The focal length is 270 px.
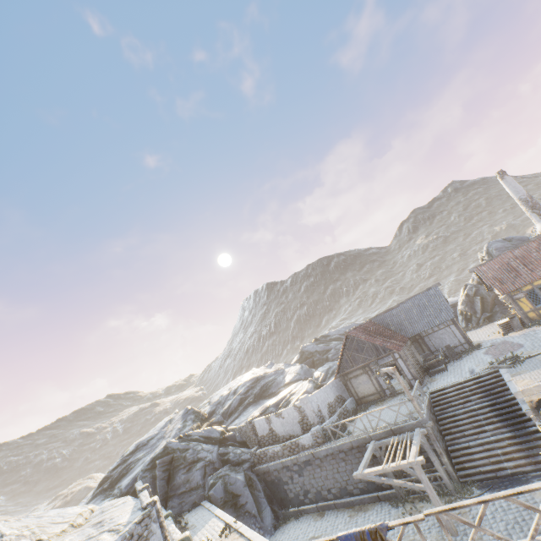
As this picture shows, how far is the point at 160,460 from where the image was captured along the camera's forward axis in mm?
21828

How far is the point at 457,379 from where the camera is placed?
59.1 feet

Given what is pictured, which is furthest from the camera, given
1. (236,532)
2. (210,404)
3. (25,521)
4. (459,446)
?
(210,404)

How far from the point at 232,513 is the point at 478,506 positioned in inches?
588

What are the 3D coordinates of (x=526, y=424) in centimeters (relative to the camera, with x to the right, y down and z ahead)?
(1309, 790, 1384)

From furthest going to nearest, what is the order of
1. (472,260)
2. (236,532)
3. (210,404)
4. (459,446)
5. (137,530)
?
(472,260) > (210,404) > (459,446) > (236,532) > (137,530)

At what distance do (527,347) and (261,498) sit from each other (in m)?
21.0

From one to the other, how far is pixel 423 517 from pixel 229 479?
57.3 ft

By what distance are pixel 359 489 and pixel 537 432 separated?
1005 centimetres

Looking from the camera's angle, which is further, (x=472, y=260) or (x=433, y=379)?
(x=472, y=260)

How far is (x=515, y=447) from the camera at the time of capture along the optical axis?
13523 millimetres

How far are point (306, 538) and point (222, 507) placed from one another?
6167 millimetres

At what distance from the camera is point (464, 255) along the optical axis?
76312 millimetres

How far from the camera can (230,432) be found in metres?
26.2

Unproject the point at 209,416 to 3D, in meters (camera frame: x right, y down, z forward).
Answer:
(-7.55, 17.97, 33.34)

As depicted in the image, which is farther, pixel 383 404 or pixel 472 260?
pixel 472 260

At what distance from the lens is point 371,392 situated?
22.5 meters

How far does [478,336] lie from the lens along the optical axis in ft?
86.4

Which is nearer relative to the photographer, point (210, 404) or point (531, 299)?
point (531, 299)

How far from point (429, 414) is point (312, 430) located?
25.1 feet

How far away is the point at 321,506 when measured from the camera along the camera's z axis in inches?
700

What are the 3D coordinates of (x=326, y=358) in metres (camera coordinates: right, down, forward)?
(8.36, 13.13, 40.22)

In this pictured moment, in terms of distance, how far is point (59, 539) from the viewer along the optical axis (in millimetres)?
16531
